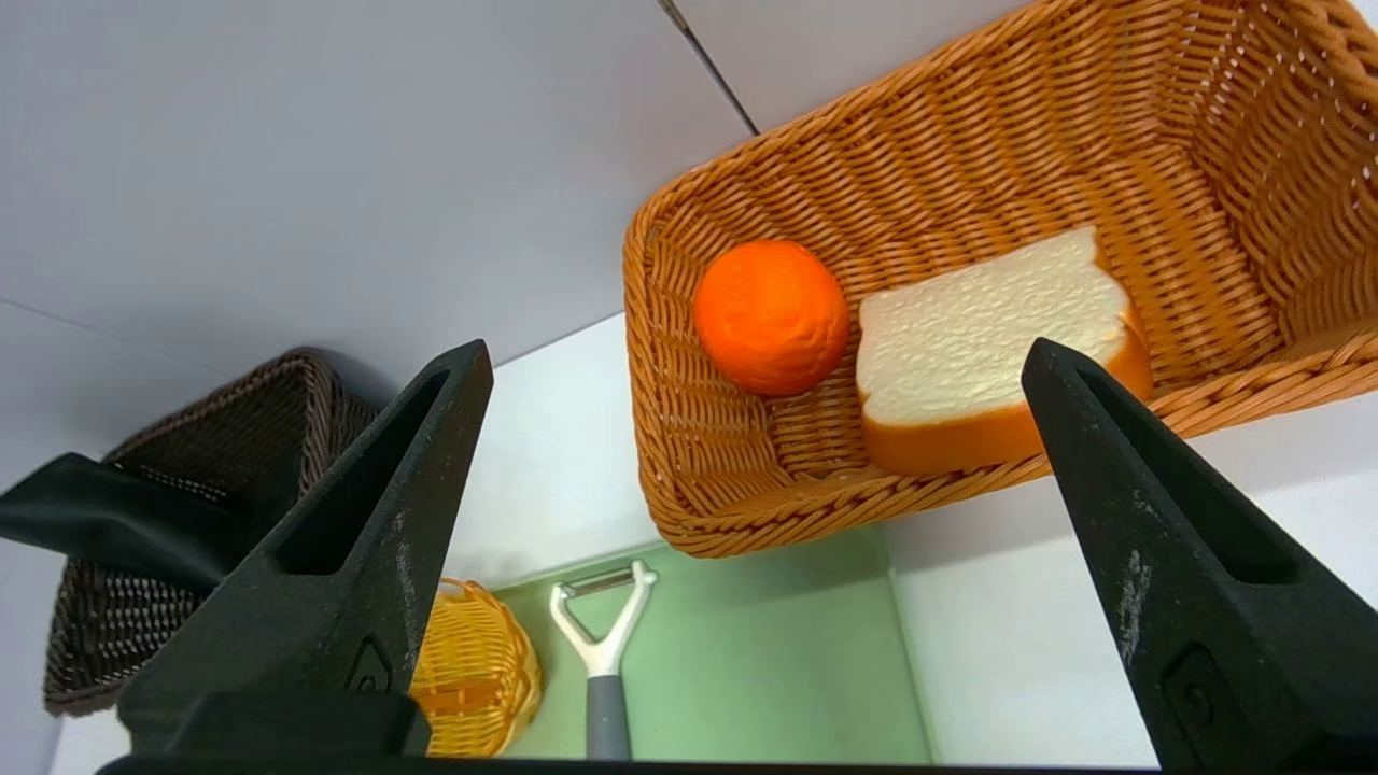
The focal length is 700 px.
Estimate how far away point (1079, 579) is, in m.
0.303
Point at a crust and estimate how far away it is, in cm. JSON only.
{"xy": [993, 437], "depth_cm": 23.3}
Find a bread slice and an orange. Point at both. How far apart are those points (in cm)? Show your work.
Bread slice: pixel (954, 326), depth ≈ 28.5 cm
Orange: pixel (772, 326), depth ≈ 31.8 cm
Offset across the image ≈ 7.1 cm
Depth offset = 31.8 − 28.5 = 3.3 cm
Total distance = √(offset across the image² + depth offset²) = √(7.1² + 3.3²) = 7.8 cm
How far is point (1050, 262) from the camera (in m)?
0.295
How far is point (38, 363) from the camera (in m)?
0.461
